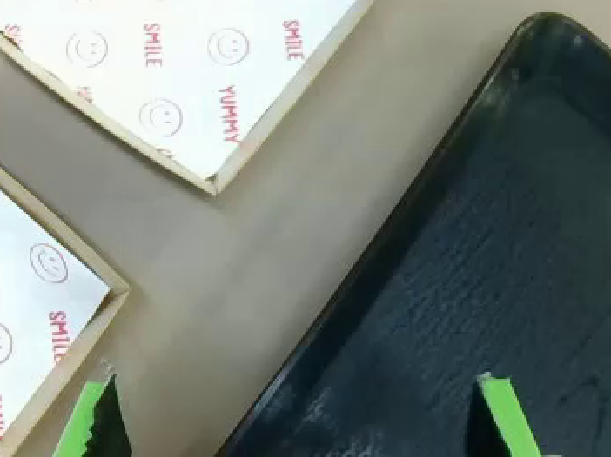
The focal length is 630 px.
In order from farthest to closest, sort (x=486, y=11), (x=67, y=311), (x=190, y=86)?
(x=486, y=11)
(x=190, y=86)
(x=67, y=311)

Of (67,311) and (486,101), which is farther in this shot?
(486,101)

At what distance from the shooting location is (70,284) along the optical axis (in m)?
0.24

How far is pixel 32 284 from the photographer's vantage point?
235 millimetres

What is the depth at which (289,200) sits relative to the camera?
25.9cm

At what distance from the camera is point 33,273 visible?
23.4cm

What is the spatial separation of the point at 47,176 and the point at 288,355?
0.12m

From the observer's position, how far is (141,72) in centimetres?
25.5

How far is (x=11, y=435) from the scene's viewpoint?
0.743ft

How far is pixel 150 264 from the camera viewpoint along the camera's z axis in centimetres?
24.7

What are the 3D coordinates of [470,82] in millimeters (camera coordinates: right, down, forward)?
(77, -68, 281)

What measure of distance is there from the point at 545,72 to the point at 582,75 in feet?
0.06

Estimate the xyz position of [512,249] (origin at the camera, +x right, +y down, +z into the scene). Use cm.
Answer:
(9.1, 0.9, 26.7)

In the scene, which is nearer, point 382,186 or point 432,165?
point 432,165

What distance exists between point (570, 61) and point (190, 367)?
221 millimetres

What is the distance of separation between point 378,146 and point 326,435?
0.12m

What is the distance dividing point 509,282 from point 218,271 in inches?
4.88

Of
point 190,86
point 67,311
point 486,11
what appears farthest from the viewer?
point 486,11

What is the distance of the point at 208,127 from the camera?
0.26m

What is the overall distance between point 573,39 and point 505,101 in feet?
0.15

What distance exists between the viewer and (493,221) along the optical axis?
26.7cm

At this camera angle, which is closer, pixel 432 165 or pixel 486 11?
pixel 432 165

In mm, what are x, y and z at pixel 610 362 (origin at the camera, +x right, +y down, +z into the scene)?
(142, 63, 267)
